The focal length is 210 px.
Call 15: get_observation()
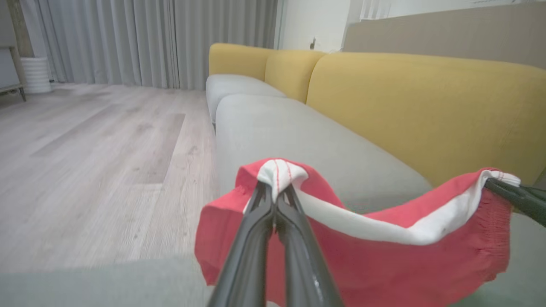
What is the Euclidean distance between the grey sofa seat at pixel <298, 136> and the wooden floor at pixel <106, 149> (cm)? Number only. 119.6
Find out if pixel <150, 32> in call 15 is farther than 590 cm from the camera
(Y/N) N
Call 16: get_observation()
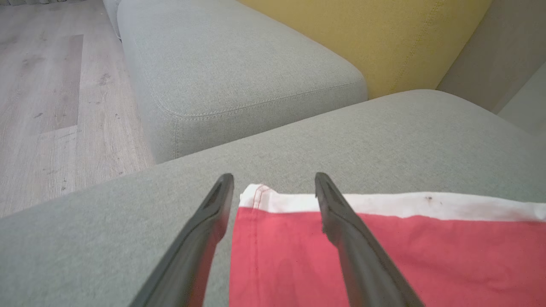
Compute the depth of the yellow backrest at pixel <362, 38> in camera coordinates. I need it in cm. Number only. 60.3
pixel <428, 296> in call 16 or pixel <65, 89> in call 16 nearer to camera pixel <428, 296> in call 16
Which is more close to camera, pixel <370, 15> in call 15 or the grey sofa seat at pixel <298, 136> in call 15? grey sofa seat at pixel <298, 136> in call 15
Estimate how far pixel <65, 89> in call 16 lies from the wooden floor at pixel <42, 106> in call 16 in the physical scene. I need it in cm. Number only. 14.7
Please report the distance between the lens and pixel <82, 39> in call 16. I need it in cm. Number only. 139.5
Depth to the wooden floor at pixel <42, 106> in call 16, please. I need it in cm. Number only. 85.2
